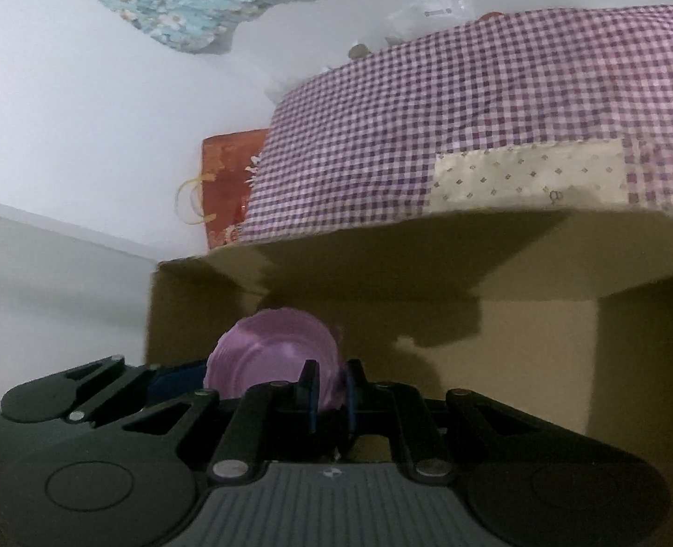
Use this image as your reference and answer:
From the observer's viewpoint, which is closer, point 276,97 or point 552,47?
point 552,47

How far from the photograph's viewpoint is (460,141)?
0.198 m

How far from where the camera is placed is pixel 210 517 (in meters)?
0.041

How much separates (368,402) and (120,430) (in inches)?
2.55

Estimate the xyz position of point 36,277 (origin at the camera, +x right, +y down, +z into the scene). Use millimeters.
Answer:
(-807, 4, 673)

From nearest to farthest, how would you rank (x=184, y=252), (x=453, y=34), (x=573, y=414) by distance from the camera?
(x=573, y=414) → (x=453, y=34) → (x=184, y=252)

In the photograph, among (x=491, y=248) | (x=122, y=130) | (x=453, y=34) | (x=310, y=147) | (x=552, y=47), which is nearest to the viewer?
(x=491, y=248)

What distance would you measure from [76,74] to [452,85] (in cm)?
75.5

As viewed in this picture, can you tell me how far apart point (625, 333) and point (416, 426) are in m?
0.135

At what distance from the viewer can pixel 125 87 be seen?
1.931 feet

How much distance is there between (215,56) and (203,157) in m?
0.333

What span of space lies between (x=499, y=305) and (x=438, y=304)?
3.5 cm

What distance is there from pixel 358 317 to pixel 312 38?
795 mm

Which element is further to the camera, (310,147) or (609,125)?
(310,147)

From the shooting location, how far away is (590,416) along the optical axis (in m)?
0.125

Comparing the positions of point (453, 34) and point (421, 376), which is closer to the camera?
point (421, 376)

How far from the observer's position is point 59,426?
0.086m

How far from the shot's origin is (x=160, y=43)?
635 mm

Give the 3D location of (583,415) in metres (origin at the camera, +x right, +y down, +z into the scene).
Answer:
(0.122, 0.068, 0.128)

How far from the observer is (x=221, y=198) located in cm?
66.2

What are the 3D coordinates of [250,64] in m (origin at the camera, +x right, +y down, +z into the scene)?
(-0.237, -0.588, 0.826)

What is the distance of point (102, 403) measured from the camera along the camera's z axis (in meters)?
0.108

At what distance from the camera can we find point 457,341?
18.1 centimetres
